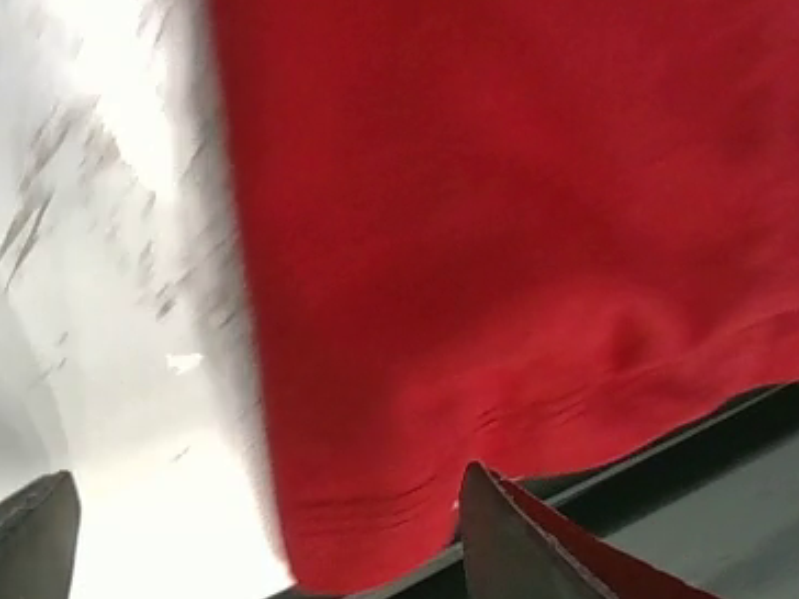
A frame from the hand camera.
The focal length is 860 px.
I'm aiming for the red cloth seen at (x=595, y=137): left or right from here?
Right.
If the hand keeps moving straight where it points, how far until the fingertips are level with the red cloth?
Approximately 2.6 in.
